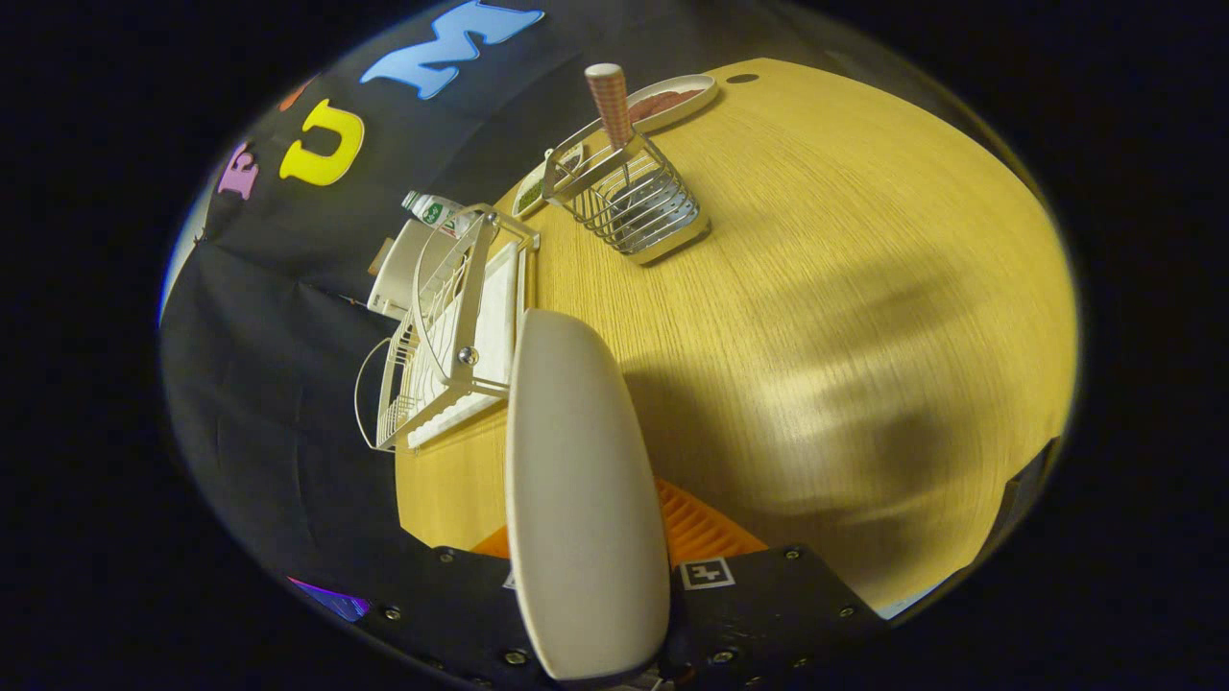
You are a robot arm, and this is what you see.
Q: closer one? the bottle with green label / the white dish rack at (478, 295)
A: white dish rack
